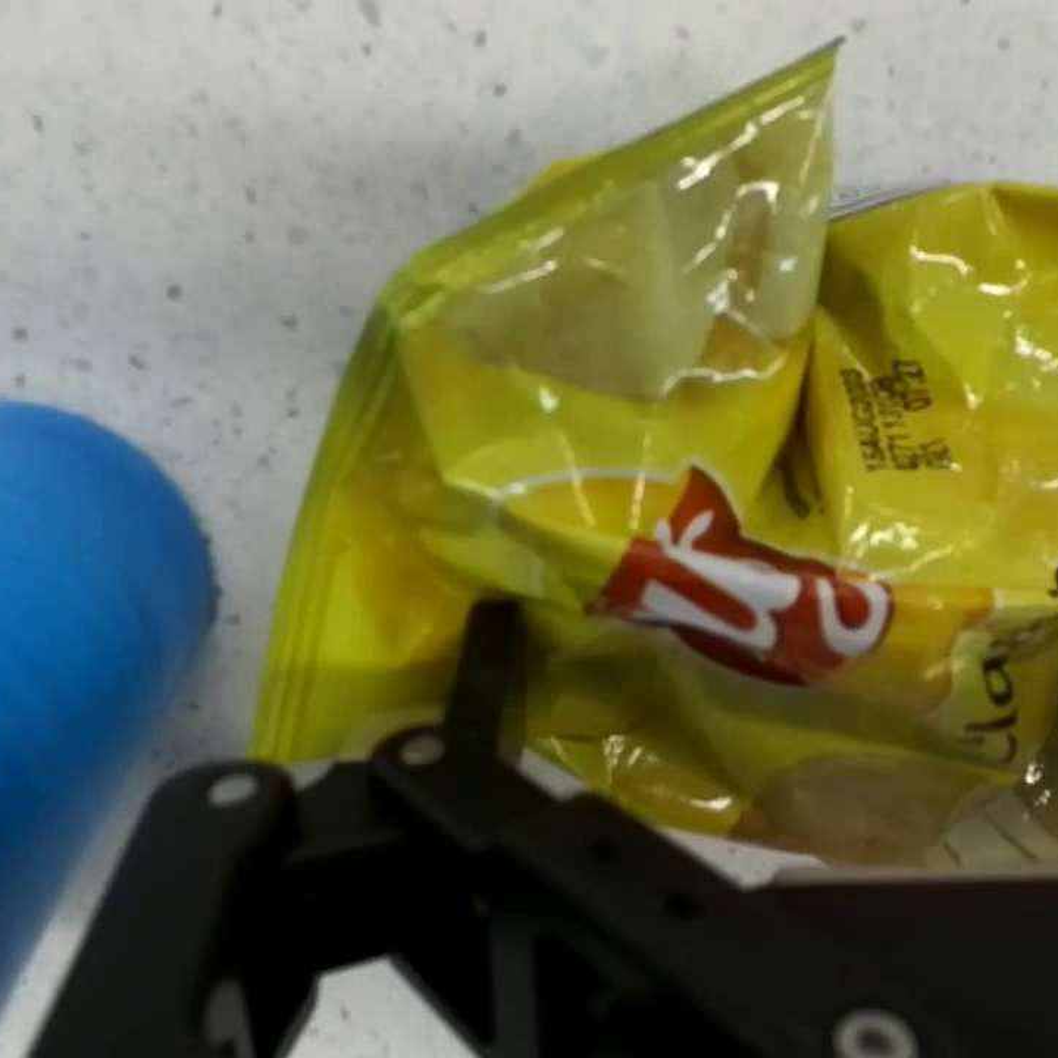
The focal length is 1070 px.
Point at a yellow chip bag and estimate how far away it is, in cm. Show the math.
Location: (810, 443)
Edges: (713, 832), (961, 187)
Apparent size = √((961 − 713)² + (832 − 187)²) = 691 px
Actual size ≈ 9.2 cm
Depth = focal length × actual size / apparent size = 1070 × 9.2 / 691 = 14.2 cm
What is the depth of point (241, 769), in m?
0.109
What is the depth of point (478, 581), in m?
0.144
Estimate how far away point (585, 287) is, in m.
0.127
